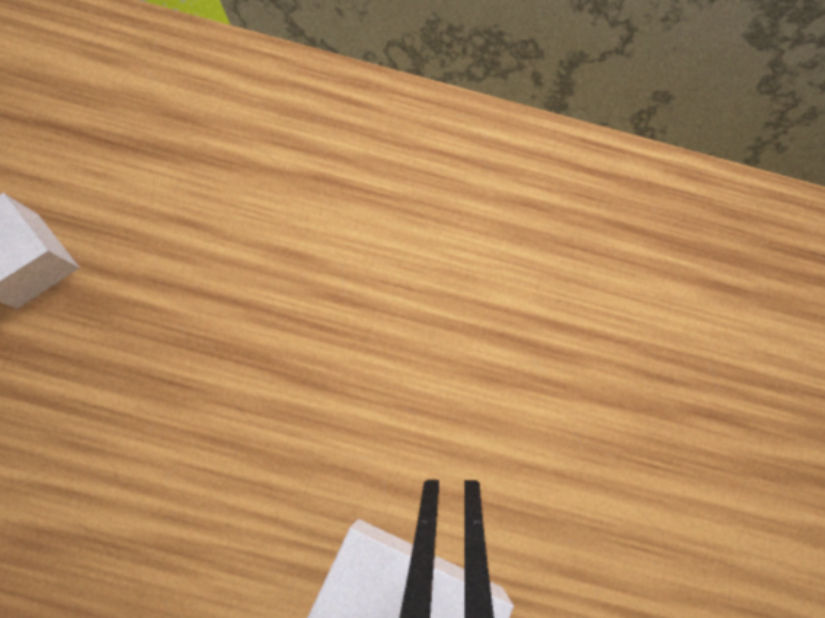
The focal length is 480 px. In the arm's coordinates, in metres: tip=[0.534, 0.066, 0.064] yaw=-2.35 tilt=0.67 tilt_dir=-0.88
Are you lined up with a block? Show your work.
Block: at (25, 253)
Spot straight below the gripper: (439, 471)
Offset right in the image ≈ -0.210 m
Offset up in the image ≈ 0.102 m
Image right, in the arm's axes = (cos(yaw), sin(yaw)) = (cos(-2.35), sin(-2.35)) = (-0.703, -0.711)
Image up, in the arm's axes = (-sin(yaw), cos(yaw)) = (0.711, -0.703)
Move = offset right * image right + offset up * image up = -0.210 * (-0.703, -0.711) + 0.102 * (0.711, -0.703) = (0.220, 0.078) m
Target = tip + move = (0.534, 0.066) + (0.220, 0.078) = (0.754, 0.144) m
Distance to move = sqrt(0.220^2 + 0.078^2) = 0.233 m
Lined up (within 0.02 m)? 0.233 >= 0.02, so no
